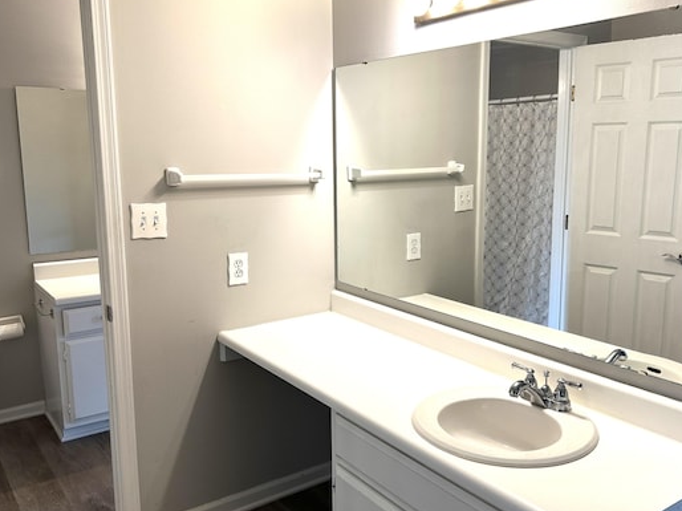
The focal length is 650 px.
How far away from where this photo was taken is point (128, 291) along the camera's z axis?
2170 millimetres

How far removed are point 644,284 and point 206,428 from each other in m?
1.61

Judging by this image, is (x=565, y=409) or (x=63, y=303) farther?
(x=63, y=303)

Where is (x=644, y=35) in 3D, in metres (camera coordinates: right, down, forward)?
(0.71, -0.51, 1.51)

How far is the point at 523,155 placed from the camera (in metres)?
1.89

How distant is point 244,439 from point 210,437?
15 cm

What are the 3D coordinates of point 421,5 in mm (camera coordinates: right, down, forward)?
(256, -793, 2069)

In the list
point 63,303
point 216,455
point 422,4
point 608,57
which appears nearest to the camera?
point 608,57

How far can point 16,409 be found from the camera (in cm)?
346

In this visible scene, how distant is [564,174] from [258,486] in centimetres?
169

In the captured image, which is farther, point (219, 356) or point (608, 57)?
point (219, 356)

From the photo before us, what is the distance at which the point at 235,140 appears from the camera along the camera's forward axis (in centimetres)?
231

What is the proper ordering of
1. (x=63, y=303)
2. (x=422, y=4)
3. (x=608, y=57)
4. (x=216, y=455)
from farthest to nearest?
(x=63, y=303), (x=216, y=455), (x=422, y=4), (x=608, y=57)

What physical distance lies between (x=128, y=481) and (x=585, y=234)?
1716mm

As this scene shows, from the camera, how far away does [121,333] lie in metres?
2.18

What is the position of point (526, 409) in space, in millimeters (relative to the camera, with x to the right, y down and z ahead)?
(471, 392, 1644)

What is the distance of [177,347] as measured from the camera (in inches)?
90.8

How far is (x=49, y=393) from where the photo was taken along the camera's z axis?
339 centimetres

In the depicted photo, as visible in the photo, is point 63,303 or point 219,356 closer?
point 219,356

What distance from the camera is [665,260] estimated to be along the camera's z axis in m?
1.53

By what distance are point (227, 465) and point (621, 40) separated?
1964 millimetres

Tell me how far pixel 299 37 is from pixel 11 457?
230 centimetres

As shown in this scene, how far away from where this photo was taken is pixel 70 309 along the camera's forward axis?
9.86 feet
